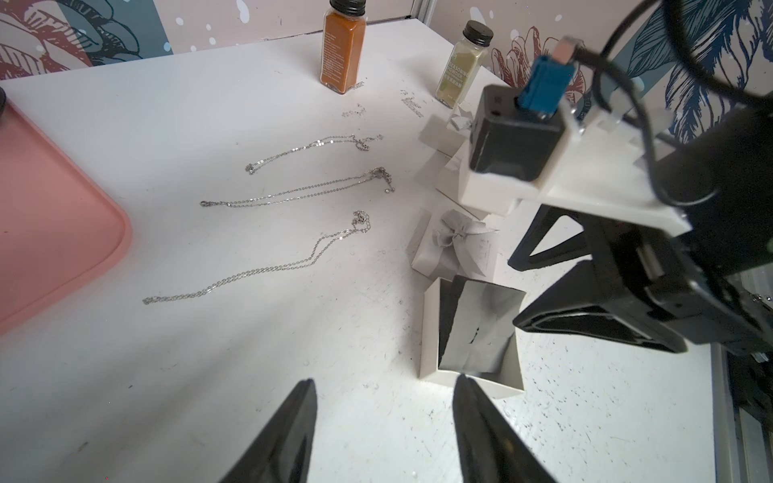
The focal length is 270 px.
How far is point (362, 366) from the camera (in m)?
0.210
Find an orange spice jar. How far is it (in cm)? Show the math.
Location: (344, 17)
Edges: (323, 43), (361, 47)
Span in pixels = sqrt((361 - 323)^2 + (47 - 43)^2) = 38 px
Actual span: about 5.0 cm
Depth = focal length * actual span / span in pixels = 270 * 5.0 / 38 = 35.5 cm
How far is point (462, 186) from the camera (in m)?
0.126
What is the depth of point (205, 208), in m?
0.245
